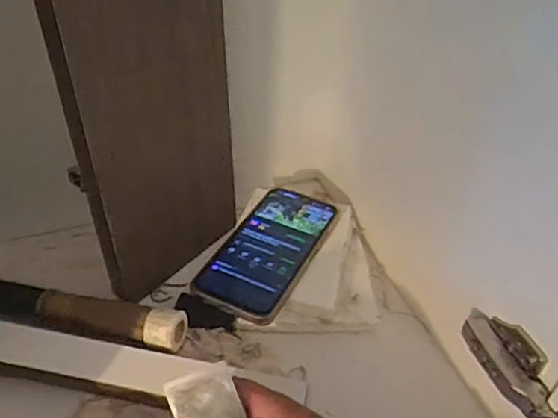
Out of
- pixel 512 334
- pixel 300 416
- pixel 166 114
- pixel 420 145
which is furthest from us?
pixel 420 145

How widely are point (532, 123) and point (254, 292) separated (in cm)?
25.4

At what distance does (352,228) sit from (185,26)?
0.260m

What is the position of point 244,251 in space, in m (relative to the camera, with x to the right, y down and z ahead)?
(-0.032, 0.040, 0.521)

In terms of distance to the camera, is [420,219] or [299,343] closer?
[299,343]

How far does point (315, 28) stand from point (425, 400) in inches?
15.09

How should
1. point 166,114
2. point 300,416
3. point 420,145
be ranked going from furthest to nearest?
point 420,145
point 166,114
point 300,416

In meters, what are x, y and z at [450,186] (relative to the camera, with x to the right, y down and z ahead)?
(0.148, -0.020, 0.482)

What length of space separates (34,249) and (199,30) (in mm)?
285

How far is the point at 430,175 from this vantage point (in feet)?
1.659

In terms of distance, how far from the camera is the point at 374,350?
0.499 metres

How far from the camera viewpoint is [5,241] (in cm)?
57.4

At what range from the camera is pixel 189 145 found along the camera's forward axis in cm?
49.4

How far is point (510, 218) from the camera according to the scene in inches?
16.67

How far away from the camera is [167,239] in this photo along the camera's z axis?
0.511 m

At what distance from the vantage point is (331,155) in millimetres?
625

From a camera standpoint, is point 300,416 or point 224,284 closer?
point 300,416

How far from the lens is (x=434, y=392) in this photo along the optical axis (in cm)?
48.1

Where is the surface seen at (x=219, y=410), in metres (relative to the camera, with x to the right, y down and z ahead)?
(-0.038, 0.128, 0.356)

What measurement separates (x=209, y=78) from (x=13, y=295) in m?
0.261

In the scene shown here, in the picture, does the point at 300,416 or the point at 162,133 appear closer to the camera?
the point at 300,416

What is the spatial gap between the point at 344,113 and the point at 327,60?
0.060m

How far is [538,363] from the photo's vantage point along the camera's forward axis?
0.369 metres
